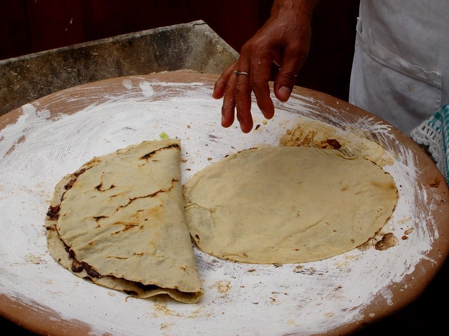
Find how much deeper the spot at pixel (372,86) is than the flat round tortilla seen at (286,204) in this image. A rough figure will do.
Approx. 19 cm

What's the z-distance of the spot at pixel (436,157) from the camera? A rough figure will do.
Approx. 104 cm

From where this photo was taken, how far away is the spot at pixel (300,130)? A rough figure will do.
Approx. 111 cm

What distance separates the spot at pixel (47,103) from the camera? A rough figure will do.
Approx. 111 cm

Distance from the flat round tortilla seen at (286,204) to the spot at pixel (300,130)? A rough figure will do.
Approx. 16 cm

